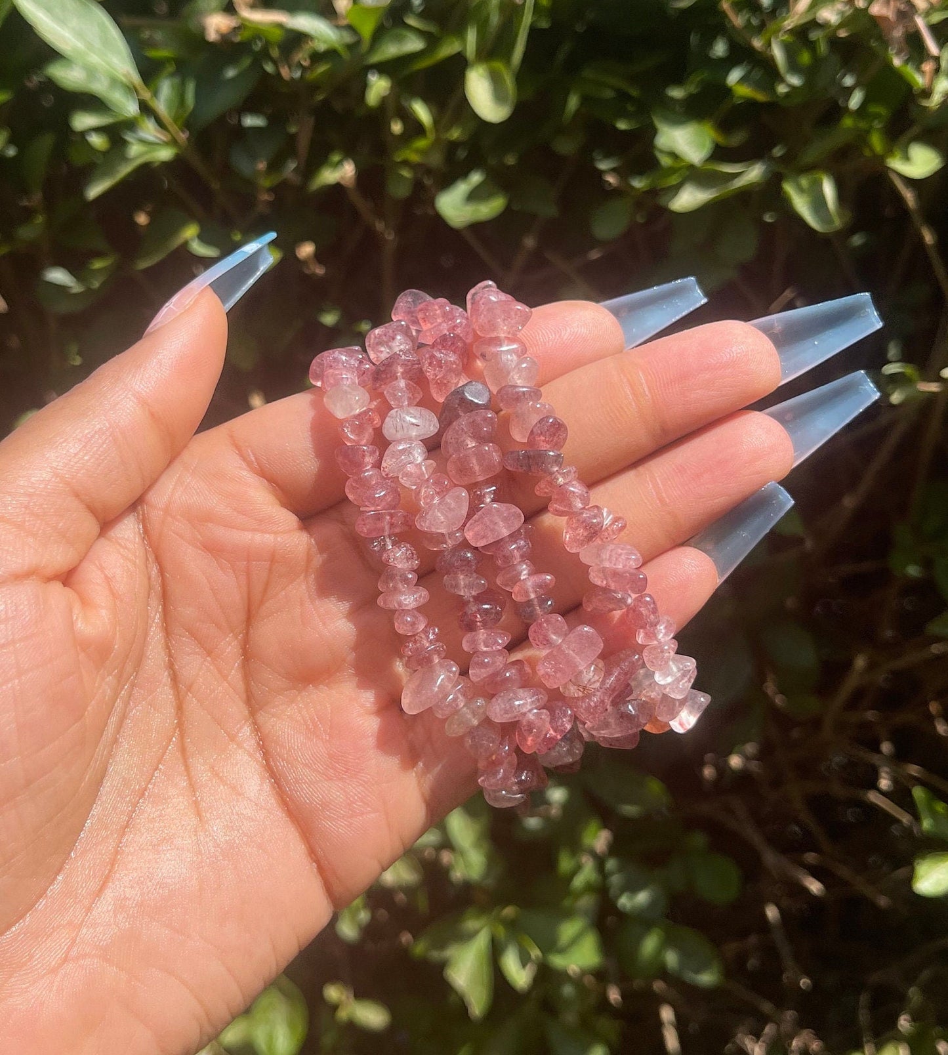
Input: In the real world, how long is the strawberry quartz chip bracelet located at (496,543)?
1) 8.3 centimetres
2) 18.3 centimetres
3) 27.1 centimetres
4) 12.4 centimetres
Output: 1
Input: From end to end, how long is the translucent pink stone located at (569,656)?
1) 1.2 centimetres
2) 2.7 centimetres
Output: 1
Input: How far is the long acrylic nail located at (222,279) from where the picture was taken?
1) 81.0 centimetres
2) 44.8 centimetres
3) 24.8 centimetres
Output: 3
